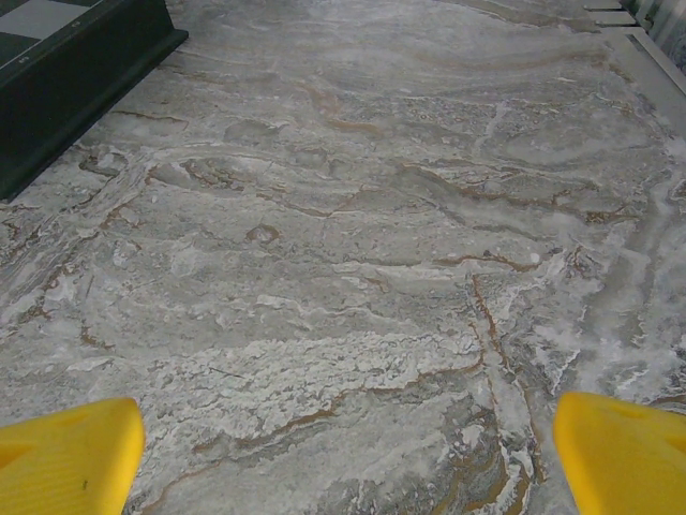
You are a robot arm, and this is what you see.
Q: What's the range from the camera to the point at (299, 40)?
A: 302 mm
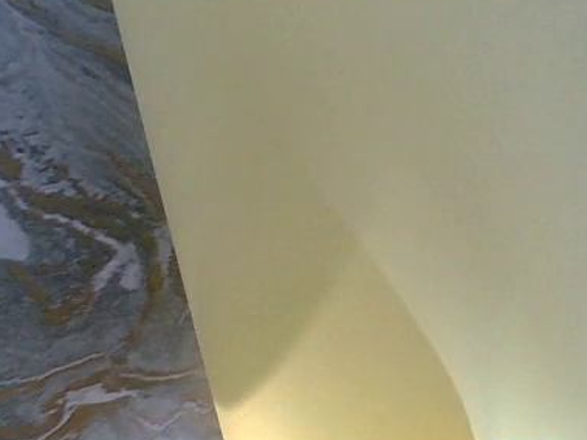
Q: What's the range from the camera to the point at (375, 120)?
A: 96 mm
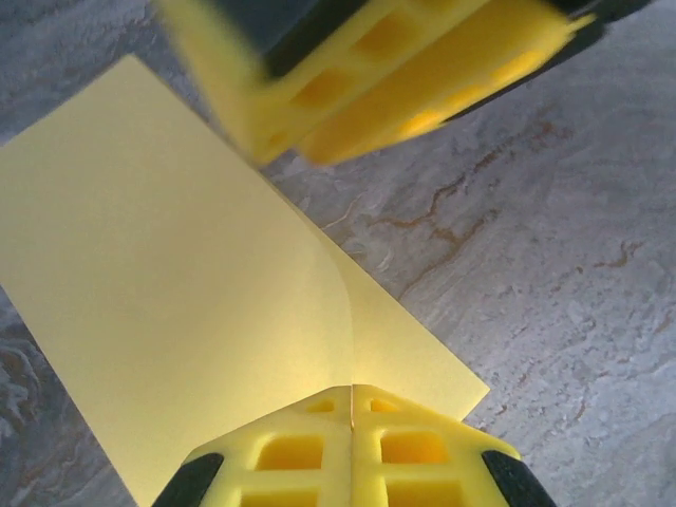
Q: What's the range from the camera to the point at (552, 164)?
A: 137 mm
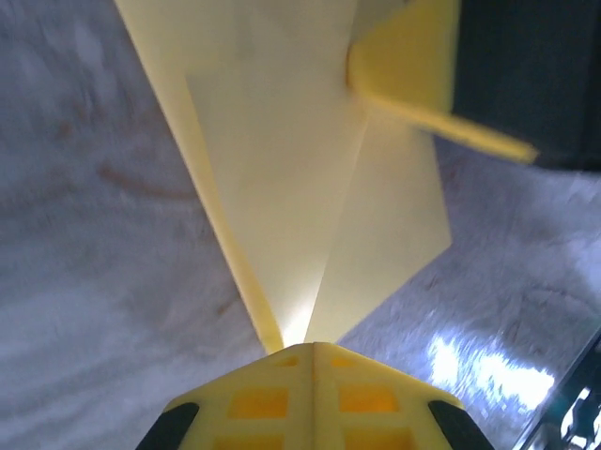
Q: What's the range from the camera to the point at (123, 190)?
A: 91 mm
